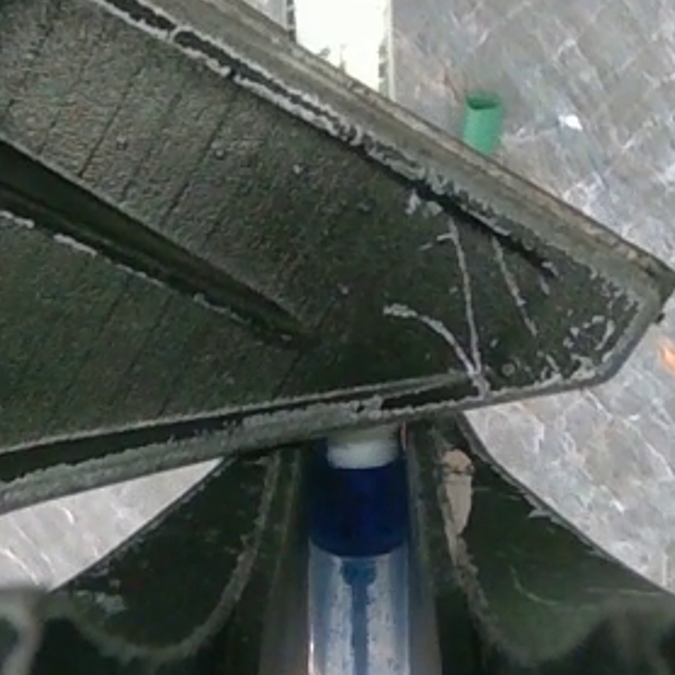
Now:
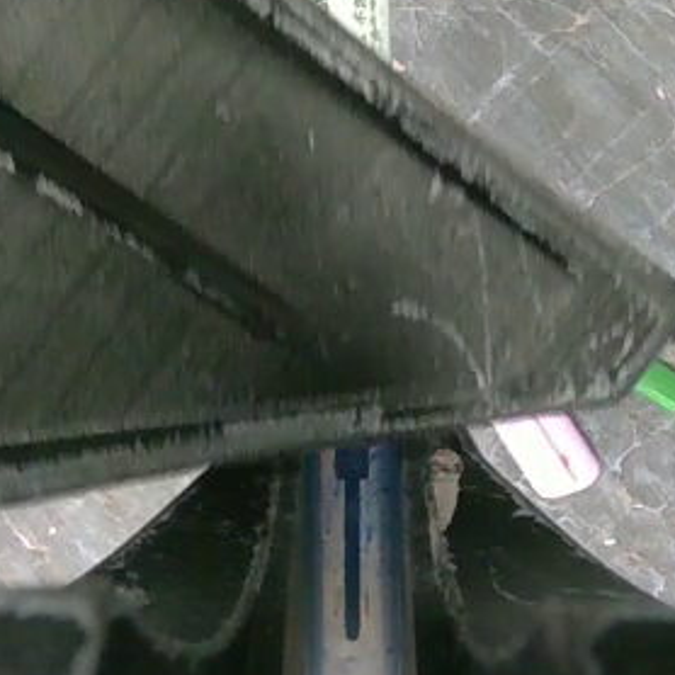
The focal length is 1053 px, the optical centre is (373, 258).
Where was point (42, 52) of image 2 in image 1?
moved
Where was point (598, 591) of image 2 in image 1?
on the gripper
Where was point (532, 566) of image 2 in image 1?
on the gripper
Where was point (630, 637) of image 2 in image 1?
on the gripper
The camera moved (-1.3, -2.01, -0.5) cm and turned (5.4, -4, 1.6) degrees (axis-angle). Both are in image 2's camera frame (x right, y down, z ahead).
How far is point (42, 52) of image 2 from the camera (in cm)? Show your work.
In image 1: it moved, so can't triangulate
Estimated depth ≈ 8.6 cm
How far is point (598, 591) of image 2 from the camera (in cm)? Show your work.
In image 1: it moves with the camera, so can't triangulate
Estimated depth ≈ 7.5 cm
